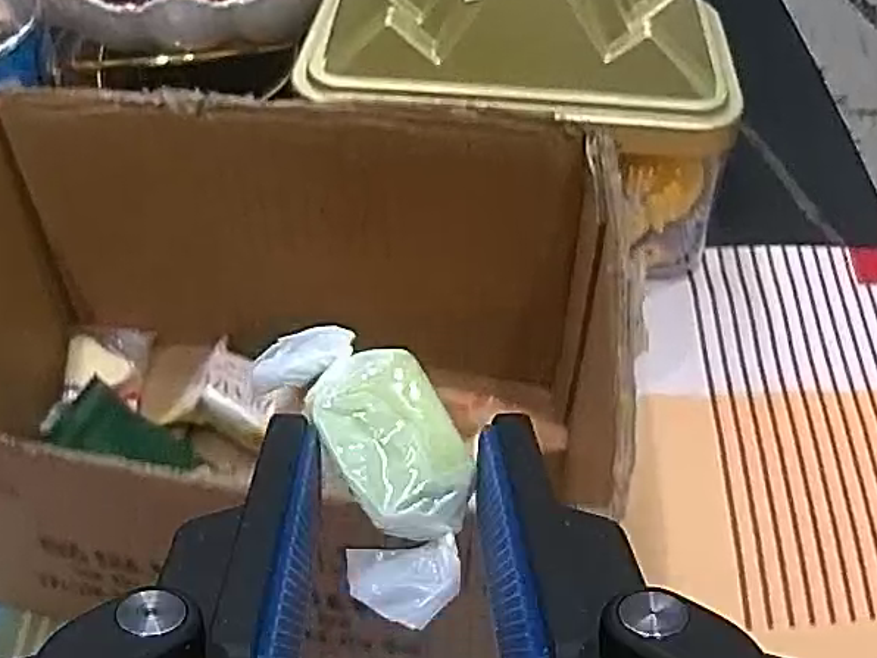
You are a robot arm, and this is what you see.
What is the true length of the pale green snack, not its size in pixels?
2.8 centimetres
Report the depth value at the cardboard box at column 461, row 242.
34.1 centimetres
